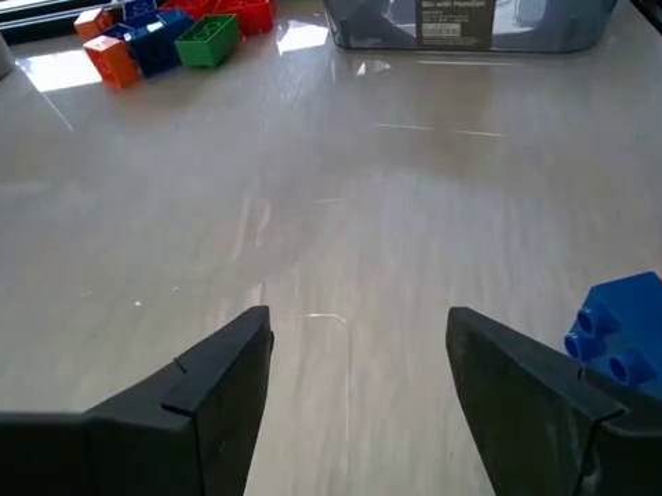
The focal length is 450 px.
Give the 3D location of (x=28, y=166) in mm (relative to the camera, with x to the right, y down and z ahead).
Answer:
(-212, -57, 298)

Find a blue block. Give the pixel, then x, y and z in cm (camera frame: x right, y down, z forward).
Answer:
[626, 343], at (8.3, 2.7, 12.9)

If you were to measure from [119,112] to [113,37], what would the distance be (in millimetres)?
92

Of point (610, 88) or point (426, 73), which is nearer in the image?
point (610, 88)

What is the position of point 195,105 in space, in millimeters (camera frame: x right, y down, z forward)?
(-98, -102, 315)

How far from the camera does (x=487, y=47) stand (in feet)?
0.946

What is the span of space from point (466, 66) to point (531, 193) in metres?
0.121

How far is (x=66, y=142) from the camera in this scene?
1.021 feet

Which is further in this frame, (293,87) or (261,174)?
(293,87)

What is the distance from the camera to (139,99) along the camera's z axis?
33.4cm

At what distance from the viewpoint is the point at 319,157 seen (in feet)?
0.825

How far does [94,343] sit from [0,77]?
0.370m

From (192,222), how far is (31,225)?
107 mm

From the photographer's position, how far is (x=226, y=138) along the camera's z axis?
0.920ft

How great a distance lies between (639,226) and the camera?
0.189 metres

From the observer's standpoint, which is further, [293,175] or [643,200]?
[293,175]

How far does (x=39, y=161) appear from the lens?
299 mm

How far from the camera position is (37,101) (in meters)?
0.365
